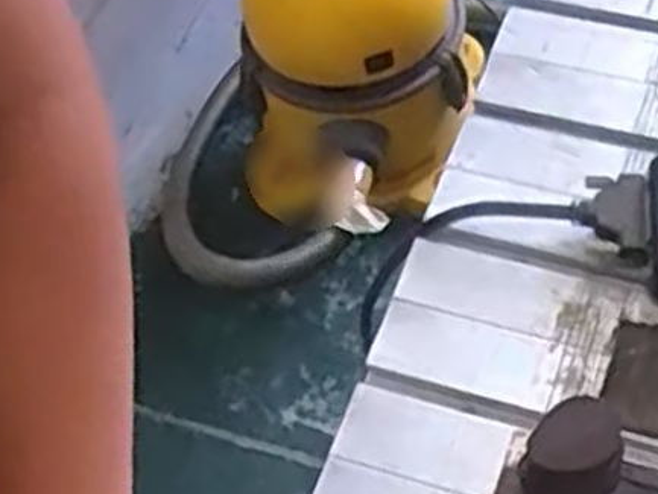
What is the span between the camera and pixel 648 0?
2.496ft

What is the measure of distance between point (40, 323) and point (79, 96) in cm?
8.6

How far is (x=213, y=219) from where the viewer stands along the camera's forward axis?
1671 millimetres

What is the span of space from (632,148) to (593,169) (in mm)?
29

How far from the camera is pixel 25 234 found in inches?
16.47

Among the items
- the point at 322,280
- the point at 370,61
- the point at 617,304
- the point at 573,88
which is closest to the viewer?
the point at 617,304

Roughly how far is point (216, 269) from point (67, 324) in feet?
3.386

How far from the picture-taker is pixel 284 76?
1.426 m

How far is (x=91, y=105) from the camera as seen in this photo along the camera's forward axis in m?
0.427

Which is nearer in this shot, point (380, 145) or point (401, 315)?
point (401, 315)

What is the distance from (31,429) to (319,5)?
994 mm

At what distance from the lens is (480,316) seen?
639 mm

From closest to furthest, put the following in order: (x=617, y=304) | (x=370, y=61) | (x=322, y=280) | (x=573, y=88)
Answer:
1. (x=617, y=304)
2. (x=573, y=88)
3. (x=370, y=61)
4. (x=322, y=280)

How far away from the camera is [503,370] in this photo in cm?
61.7

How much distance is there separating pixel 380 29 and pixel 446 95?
0.651ft

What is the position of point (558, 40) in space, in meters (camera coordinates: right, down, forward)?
(0.158, -0.143, 0.747)

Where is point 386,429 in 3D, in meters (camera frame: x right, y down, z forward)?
(0.032, 0.100, 0.616)

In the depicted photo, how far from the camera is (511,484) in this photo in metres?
0.585

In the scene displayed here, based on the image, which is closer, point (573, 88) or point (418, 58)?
point (573, 88)

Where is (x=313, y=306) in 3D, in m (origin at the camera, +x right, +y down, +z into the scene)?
(-0.019, 0.079, 1.515)

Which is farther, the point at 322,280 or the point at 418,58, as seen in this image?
the point at 322,280

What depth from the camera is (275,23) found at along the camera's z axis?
1407 mm

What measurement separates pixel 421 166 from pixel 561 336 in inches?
37.12
